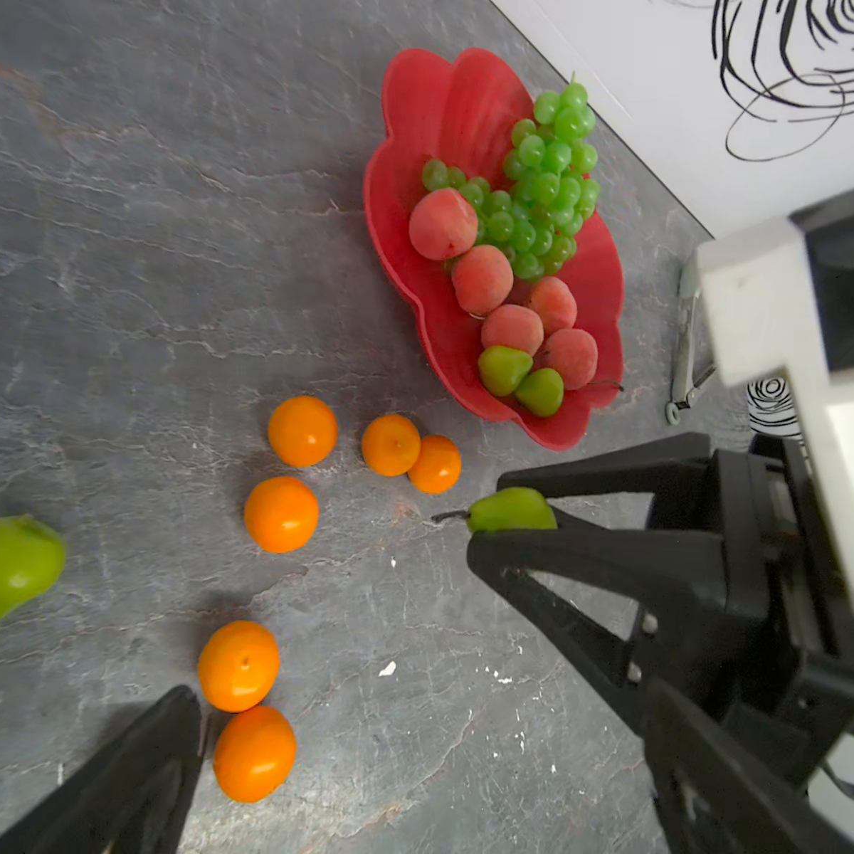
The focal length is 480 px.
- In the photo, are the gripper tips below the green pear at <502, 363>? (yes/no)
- yes
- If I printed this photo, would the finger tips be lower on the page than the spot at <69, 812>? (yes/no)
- no
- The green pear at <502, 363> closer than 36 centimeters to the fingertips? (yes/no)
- yes
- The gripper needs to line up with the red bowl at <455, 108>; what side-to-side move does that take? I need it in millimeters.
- right by 22 millimeters
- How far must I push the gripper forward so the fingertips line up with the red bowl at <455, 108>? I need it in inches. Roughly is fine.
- 13 inches
